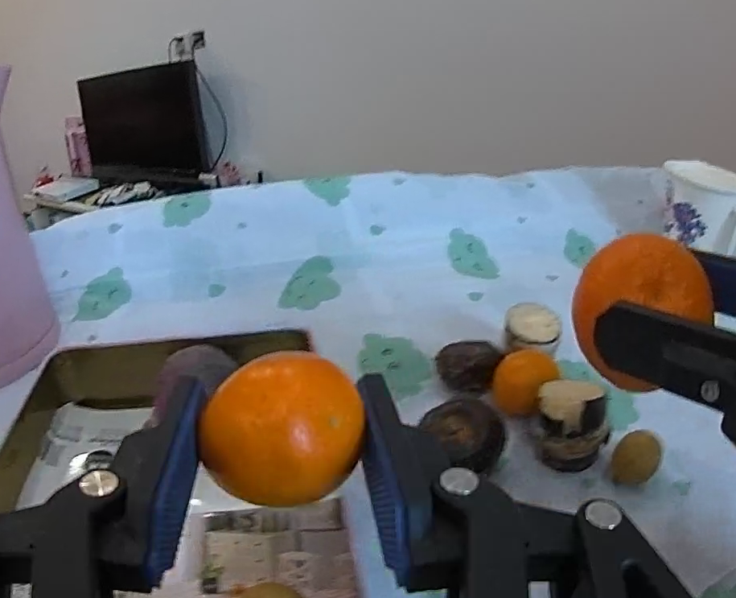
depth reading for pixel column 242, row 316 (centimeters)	36.1
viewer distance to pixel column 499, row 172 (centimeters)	139.0
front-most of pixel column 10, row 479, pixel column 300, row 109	pixel column 10, row 479
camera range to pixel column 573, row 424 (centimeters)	21.0
